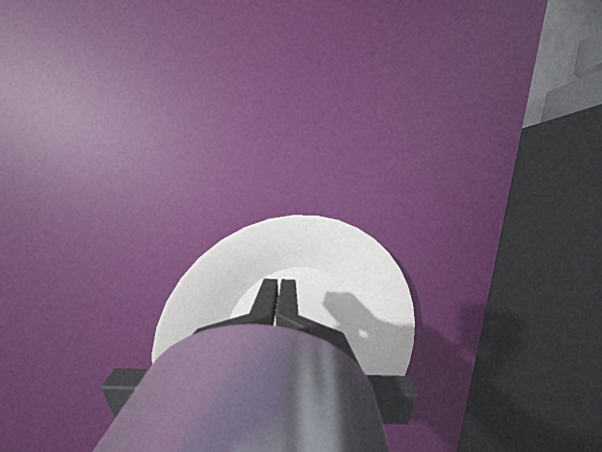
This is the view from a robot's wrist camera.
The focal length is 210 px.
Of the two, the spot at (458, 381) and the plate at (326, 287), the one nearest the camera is the plate at (326, 287).
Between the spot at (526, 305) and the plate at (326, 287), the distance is fifty-one centimetres.
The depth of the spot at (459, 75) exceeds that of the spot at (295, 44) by three centimetres.
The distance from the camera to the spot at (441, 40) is nineteen centimetres.
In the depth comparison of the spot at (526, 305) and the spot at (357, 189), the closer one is the spot at (357, 189).
